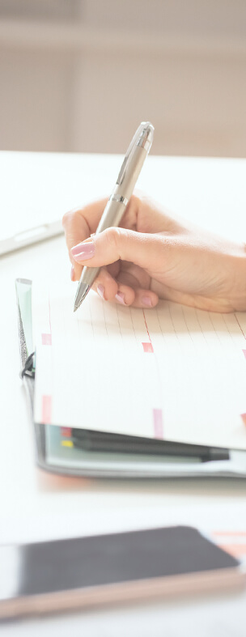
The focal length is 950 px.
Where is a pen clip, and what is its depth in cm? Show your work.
Position in the image: (134, 142)
Opposite edges: (116, 184), (150, 122)
Size in the image = √((150 - 116)² + (184 - 122)²) = 71 px
Actual size ≈ 4.6 cm
Depth = focal length · actual size / size in the image = 950 · 4.6 / 71 = 61.5 cm
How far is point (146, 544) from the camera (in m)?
0.432
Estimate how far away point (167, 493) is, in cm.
47.2
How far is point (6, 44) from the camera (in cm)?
56.6
